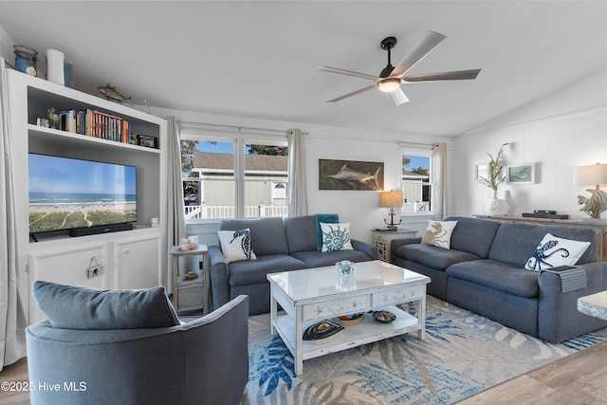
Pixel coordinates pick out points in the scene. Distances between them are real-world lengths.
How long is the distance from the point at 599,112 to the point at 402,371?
4555 millimetres

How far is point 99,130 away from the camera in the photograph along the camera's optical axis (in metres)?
2.60

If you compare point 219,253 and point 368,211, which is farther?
point 368,211

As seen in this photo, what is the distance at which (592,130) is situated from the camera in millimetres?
3703

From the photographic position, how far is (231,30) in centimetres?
234

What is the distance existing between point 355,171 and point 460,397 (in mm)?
3490

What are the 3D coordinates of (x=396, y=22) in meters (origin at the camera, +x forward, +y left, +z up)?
(2.40, -0.85, 1.64)

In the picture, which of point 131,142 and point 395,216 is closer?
point 131,142

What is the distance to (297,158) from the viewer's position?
4.02m

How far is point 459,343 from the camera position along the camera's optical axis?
6.91 feet

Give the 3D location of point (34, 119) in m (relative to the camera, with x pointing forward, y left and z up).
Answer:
(2.55, 2.59, 0.80)

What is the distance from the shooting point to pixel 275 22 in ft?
7.57

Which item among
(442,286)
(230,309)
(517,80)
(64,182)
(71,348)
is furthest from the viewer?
(517,80)

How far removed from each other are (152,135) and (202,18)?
1741mm

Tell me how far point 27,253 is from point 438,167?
5838 millimetres

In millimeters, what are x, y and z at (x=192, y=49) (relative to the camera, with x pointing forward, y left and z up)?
(2514, 1059, 1451)

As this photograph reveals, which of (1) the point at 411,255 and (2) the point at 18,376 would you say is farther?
(1) the point at 411,255

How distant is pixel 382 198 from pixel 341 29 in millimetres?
2783

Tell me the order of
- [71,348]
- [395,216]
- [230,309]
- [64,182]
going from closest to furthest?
[71,348] → [230,309] → [64,182] → [395,216]

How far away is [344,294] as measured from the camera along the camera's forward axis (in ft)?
6.13

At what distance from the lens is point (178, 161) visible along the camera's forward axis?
3396 mm

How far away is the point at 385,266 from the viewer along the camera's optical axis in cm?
258

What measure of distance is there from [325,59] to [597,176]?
149 inches
